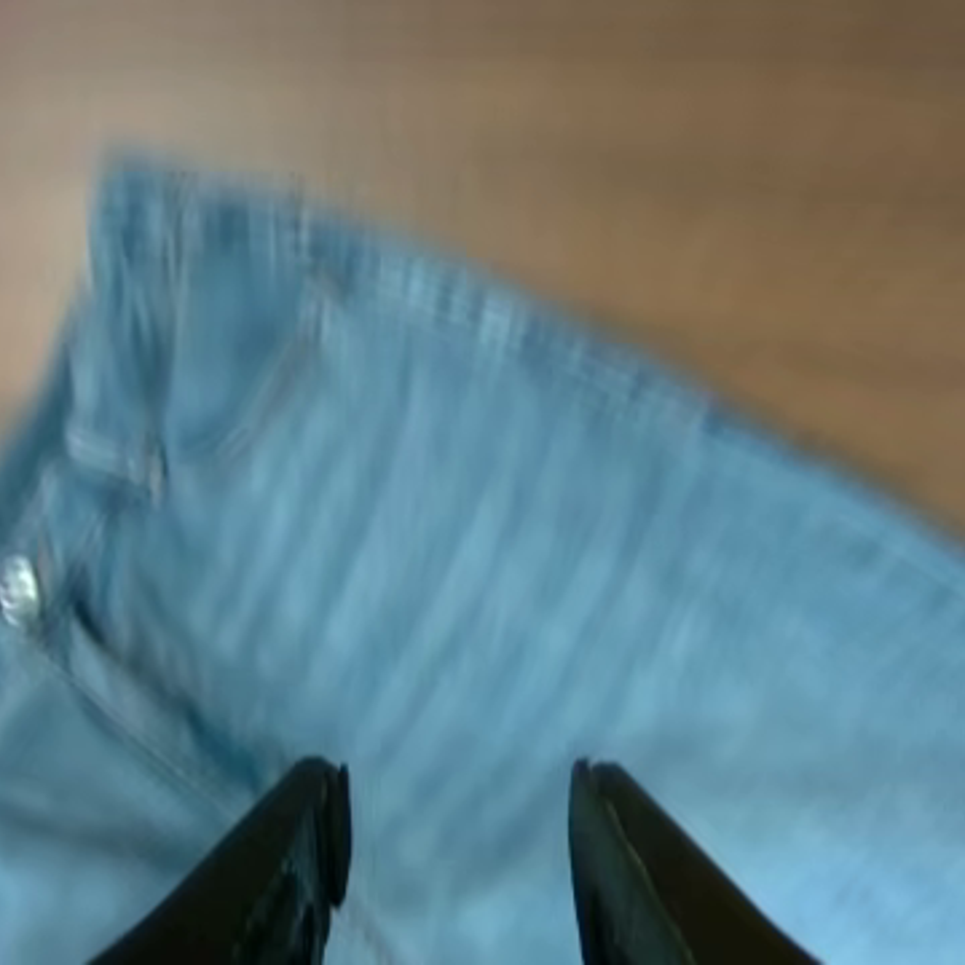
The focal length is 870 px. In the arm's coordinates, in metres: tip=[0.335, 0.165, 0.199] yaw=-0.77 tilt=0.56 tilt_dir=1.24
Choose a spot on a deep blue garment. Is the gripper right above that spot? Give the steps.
Deep blue garment: pixel (373, 534)
Going straight down, the gripper lands at: (620, 628)
Gap right in the picture ≈ -0.091 m
Gap up in the picture ≈ 0.032 m
Picture right, in the arm's axes = (cos(yaw), sin(yaw)) = (cos(-0.77), sin(-0.77)) = (0.718, -0.696)
Picture up, in the arm's axes = (-sin(yaw), cos(yaw)) = (0.696, 0.718)
Move = gap right · picture right + gap up · picture up = -0.091 · (0.718, -0.696) + 0.032 · (0.696, 0.718) = (-0.043, 0.086) m
New position = tip + move = (0.335, 0.165) + (-0.043, 0.086) = (0.292, 0.251) m
Distance to move = √((-0.043)² + 0.086²) = 0.096 m
Lined up (within 0.02 m)? 0.096 ≥ 0.02, so no
